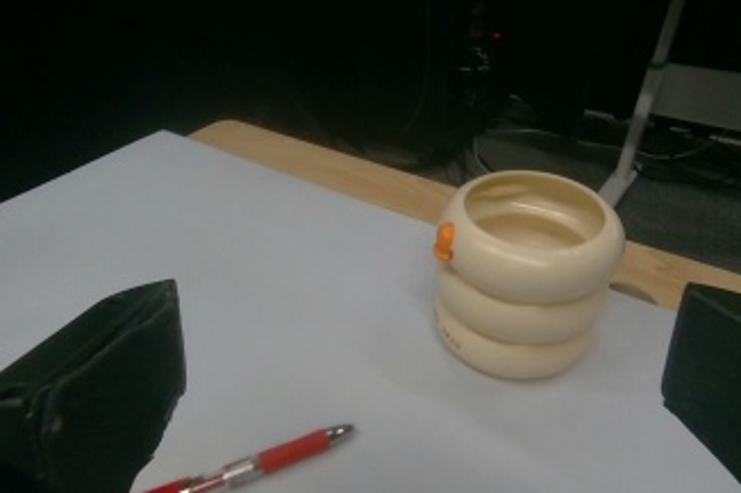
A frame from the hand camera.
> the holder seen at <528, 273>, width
9.7 centimeters.
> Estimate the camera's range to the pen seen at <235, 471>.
25.9 centimeters.
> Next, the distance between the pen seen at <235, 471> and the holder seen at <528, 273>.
18.4 centimeters.
